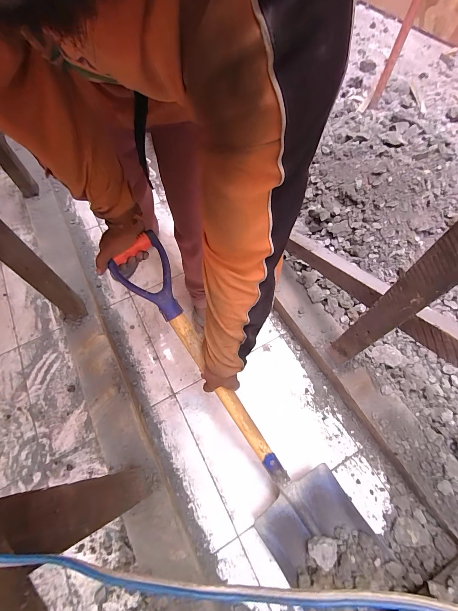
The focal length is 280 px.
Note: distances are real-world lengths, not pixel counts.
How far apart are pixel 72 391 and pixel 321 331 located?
32.36 inches

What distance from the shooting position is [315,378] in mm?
901

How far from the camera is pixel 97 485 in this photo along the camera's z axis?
436 mm

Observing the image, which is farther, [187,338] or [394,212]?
[394,212]

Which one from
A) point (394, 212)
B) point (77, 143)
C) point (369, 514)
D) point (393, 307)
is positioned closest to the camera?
point (77, 143)

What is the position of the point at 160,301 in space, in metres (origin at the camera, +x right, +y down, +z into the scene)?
(-0.136, -0.009, 0.551)

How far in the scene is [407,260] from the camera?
2.935 feet

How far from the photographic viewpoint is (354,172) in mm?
929

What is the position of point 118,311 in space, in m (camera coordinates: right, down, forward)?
(-0.408, 0.023, 1.018)

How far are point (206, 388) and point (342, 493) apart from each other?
461 mm

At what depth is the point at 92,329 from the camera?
890 mm

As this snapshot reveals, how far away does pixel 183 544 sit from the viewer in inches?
25.58

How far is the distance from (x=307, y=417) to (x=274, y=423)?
0.331ft

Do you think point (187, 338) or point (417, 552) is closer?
point (187, 338)

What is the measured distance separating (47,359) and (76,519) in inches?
28.66

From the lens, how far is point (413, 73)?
194.8 centimetres

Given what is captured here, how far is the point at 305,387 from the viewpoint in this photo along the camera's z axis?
893mm

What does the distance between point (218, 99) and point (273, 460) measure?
68.5 cm

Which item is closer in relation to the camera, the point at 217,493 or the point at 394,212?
the point at 217,493

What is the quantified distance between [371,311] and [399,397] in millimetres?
385

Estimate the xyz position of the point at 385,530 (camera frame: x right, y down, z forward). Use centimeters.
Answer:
(40.3, 57.7, 71.2)

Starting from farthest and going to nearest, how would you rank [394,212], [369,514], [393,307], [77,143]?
[394,212]
[369,514]
[393,307]
[77,143]

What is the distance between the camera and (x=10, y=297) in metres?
1.05
